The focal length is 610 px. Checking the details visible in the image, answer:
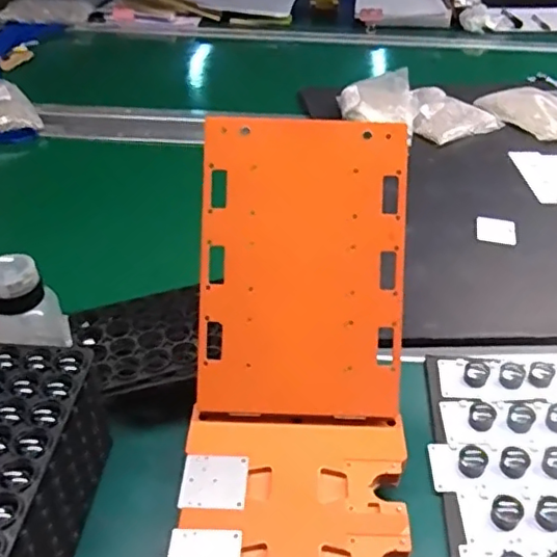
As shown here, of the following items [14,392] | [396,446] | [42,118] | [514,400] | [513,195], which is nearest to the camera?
[14,392]

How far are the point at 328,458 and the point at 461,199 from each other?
0.45 m

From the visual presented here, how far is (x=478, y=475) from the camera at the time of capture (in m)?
0.48

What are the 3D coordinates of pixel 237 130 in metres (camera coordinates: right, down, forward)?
(-0.032, -0.117, 0.483)

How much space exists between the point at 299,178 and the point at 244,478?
23.3 cm

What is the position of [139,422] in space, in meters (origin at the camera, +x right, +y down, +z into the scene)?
(-0.119, 0.124, 0.532)

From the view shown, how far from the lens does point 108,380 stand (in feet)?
1.63

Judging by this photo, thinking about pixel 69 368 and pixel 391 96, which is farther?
pixel 391 96

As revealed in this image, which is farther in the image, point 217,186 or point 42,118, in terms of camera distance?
point 42,118

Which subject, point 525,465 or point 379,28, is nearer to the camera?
point 525,465

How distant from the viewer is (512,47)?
4.603 ft

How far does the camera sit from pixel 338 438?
480 millimetres

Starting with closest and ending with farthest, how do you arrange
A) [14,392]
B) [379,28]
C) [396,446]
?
[14,392] → [396,446] → [379,28]

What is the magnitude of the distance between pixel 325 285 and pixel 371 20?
1089 millimetres

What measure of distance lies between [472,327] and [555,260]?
6.53 inches

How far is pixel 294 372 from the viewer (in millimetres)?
487

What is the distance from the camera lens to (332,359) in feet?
1.59

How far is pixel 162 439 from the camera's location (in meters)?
0.51

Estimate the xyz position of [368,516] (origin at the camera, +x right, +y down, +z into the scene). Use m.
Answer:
(0.064, 0.169, 0.430)

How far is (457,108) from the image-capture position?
99.6 centimetres

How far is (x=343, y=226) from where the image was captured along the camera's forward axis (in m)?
0.48

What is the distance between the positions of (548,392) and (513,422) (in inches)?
2.29

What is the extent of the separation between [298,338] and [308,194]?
11.4cm
